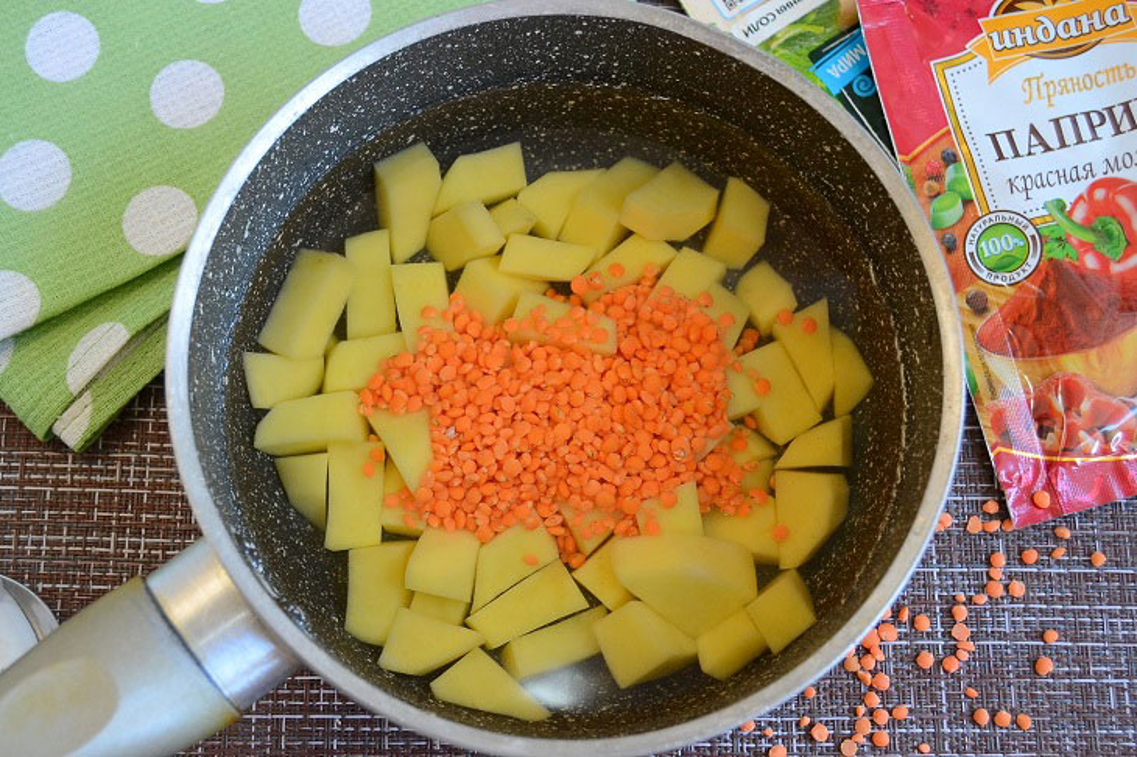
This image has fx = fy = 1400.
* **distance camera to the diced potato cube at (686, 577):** 33 centimetres
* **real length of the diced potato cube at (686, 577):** 3 centimetres
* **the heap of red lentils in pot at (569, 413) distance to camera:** 34 centimetres
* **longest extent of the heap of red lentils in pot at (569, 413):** 10 centimetres
